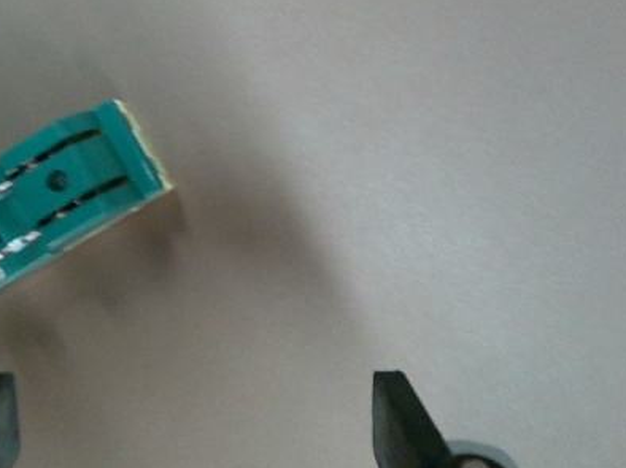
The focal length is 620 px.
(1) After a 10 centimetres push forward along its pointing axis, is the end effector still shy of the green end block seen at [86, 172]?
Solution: no
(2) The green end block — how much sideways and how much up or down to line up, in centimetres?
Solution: Getting the TCP in line with the green end block takes 4.3 centimetres left and 5.1 centimetres up.
